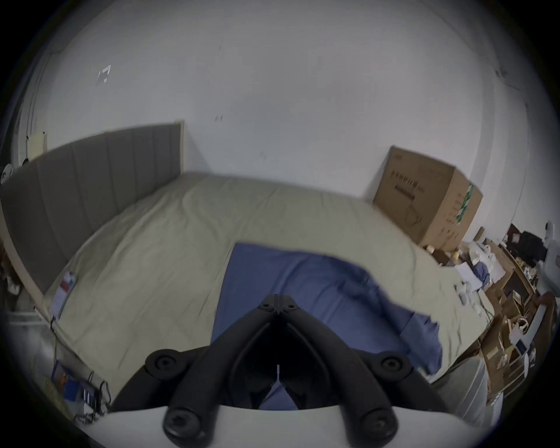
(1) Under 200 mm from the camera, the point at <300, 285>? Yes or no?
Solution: no
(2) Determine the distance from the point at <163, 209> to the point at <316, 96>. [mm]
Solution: 1086 mm
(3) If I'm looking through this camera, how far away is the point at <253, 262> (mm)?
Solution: 438 mm
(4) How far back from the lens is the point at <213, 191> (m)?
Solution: 0.796 m
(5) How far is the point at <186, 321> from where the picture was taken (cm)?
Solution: 25.9 cm
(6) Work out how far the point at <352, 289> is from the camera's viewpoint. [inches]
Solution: 15.8 in
